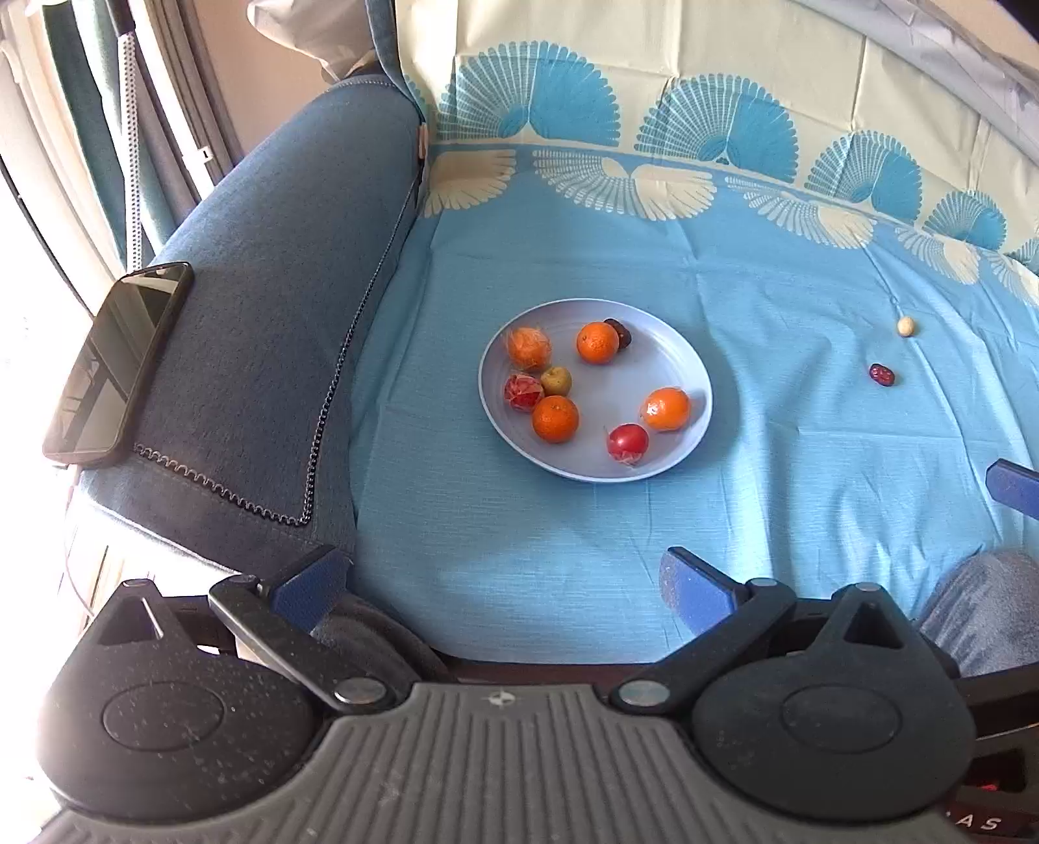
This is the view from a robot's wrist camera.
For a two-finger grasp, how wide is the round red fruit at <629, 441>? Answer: 32 millimeters
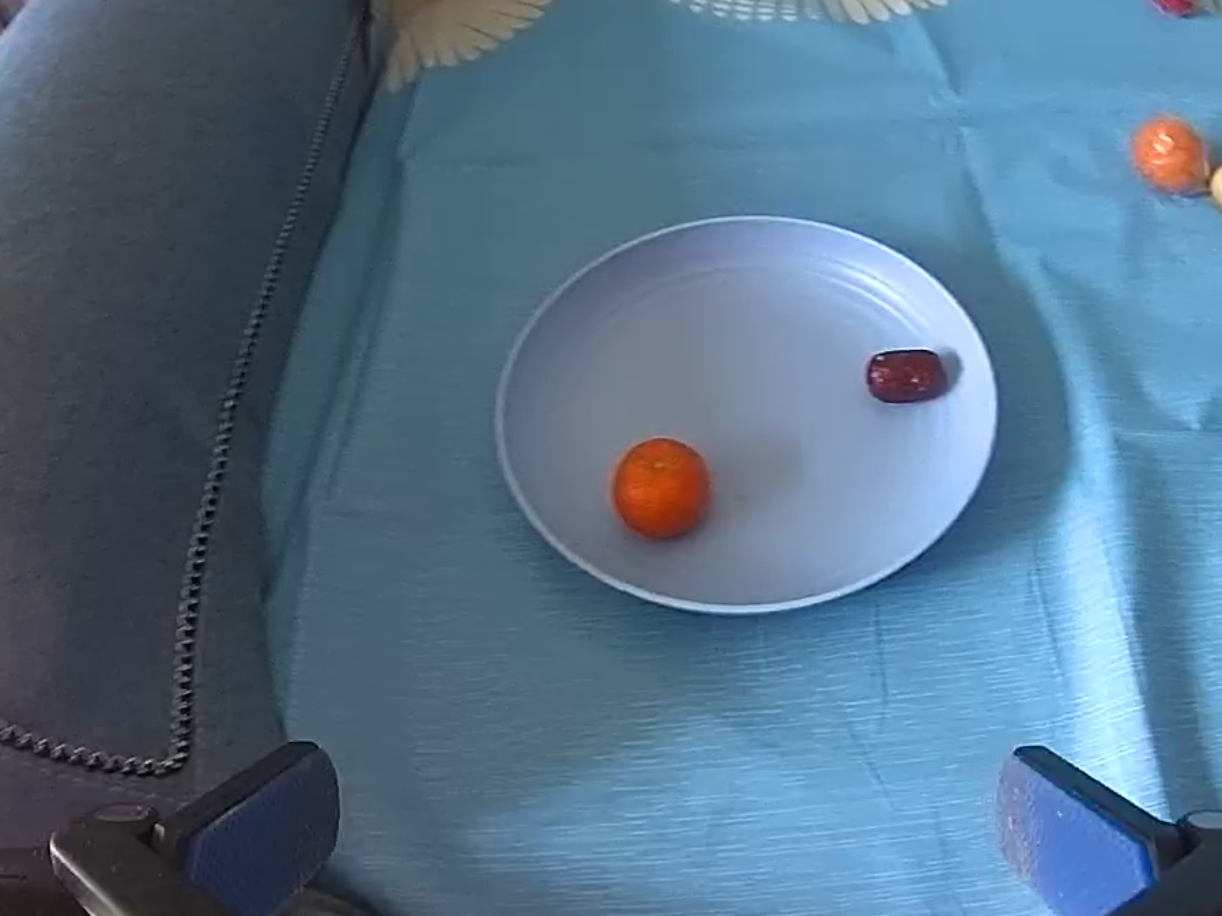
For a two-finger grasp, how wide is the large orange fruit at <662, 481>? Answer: 37 millimeters
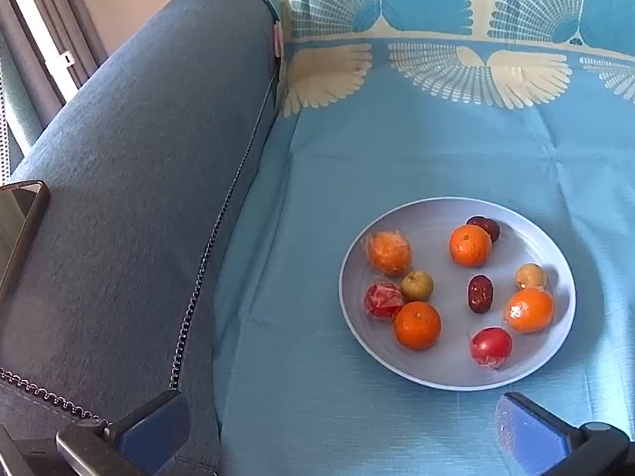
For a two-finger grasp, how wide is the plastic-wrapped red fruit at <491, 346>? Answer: 32 millimeters
